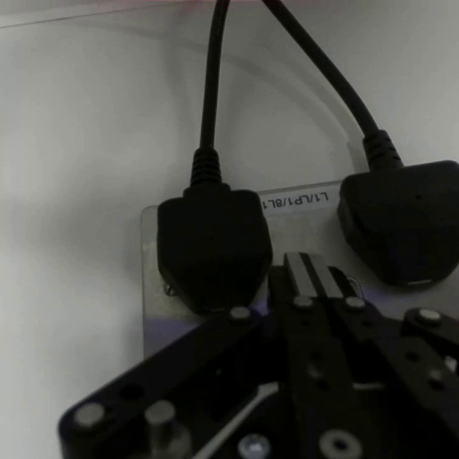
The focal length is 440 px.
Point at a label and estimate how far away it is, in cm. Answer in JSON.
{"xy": [319, 196], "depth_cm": 20.4}
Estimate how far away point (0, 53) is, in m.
0.28
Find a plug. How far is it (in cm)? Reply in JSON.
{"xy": [214, 246], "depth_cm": 16.8}
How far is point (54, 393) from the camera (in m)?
0.17
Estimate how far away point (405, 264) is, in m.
0.17
